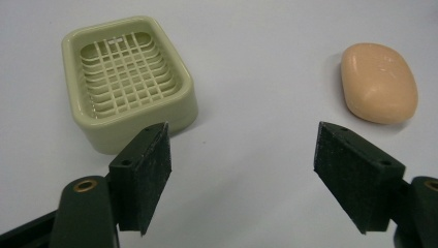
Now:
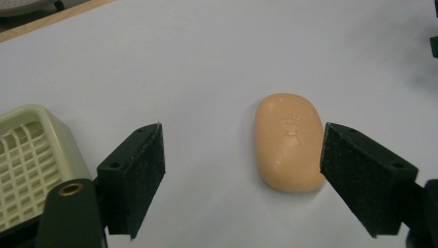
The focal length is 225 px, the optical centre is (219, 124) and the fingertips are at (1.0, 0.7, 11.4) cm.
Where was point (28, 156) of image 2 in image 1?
[138, 61]
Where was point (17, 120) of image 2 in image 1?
[130, 27]
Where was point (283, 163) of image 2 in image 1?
[373, 96]
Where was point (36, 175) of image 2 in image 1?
[149, 77]
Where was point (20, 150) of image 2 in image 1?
[131, 55]
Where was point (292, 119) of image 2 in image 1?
[383, 60]
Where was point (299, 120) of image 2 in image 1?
[389, 61]
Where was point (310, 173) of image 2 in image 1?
[402, 103]
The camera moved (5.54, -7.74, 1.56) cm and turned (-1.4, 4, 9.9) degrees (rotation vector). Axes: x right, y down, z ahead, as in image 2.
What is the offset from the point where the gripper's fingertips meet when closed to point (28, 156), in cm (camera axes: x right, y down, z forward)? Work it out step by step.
Match in image 1: (138, 61)
Lens distortion: small
With the camera's turn undone = (138, 61) rotated by (1.4, -4, -9.9) degrees = (109, 70)
Disparity in y = 70 − 156 = -86 px
Pixels from centre = 70 − 124 = -54 px
Depth = (focal length × move down − pixels from centre × move ahead) ÷ disparity = (225 × (-7.74) − (-54) × 1.56) ÷ (-86) = (-1741.5 − (-84.24)) ÷ (-86) = -1657.26 ÷ (-86) = 19.3 cm
Right of the camera ≈ -16.6 cm
Down from the camera ≈ 2.8 cm
From the fingertips = (right, down, depth) − fingertips = (-16.6, 2.8, 19.3) − (1.0, 0.7, 11.4) = (-17.6, 2.1, 7.9) cm
Between the fingers? no
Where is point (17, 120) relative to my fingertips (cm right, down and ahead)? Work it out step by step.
Match in image 1: (130, 27)
Lens distortion: small
With the camera's turn undone = (130, 27) rotated by (1.4, -4, -9.9) degrees = (94, 36)
Disparity in y = 36 − 120 = -84 px
Pixels from centre = 36 − 124 = -88 px
Depth = (focal length × move down − pixels from centre × move ahead) ÷ disparity = (225 × (-7.74) − (-88) × 1.56) ÷ (-84) = (-1741.5 − (-137.28)) ÷ (-84) = -1604.22 ÷ (-84) = 19.1 cm
Right of the camera ≈ -17.4 cm
Down from the camera ≈ -0.3 cm
From the fingertips = (right, down, depth) − fingertips = (-17.4, -0.3, 19.1) − (1.0, 0.7, 11.4) = (-18.4, -1.0, 7.7) cm
Between the fingers? no
